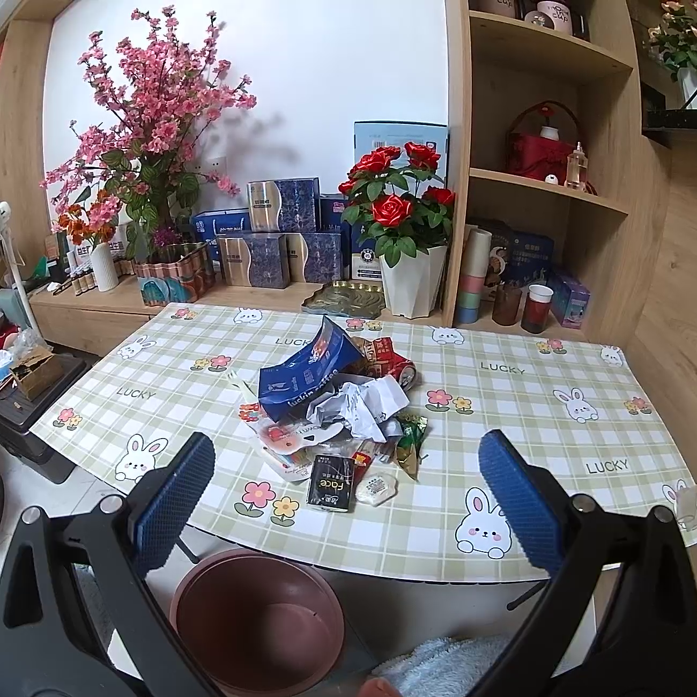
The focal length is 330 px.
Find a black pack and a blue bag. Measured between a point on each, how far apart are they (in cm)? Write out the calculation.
Black pack: pixel (330, 482), depth ≈ 36.1 cm
Blue bag: pixel (304, 376), depth ≈ 45.4 cm
Offset across the image ≈ 12.4 cm
Depth offset = 45.4 - 36.1 = 9.3 cm
Total distance = sqrt(offset across the image^2 + depth offset^2) = sqrt(12.4^2 + 9.3^2) = 15.5 cm
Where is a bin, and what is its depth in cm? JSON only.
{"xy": [257, 617], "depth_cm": 48.6}
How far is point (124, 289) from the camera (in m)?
1.087
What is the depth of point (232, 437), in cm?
44.9
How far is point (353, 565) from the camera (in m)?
0.292
